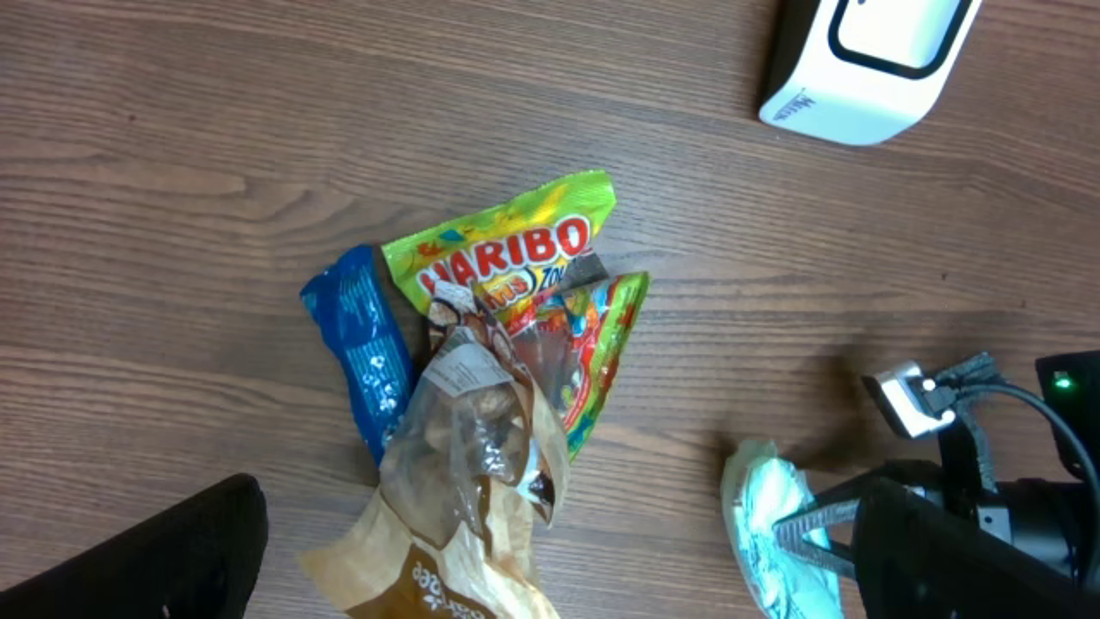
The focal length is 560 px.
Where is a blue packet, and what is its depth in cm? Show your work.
Position in the image: (341, 293)
Endpoints: (342, 366), (403, 339)
Apparent size = √((403 - 342)² + (366 - 339)²) = 67 px
Real size ≈ 3.7 cm
Depth = focal length · real size / apparent size = 560 · 3.7 / 67 = 30.9 cm
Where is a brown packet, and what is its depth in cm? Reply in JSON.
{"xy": [433, 557], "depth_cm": 27.4}
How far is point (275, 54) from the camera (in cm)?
34.0
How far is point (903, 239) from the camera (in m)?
0.390
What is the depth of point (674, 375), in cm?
37.8
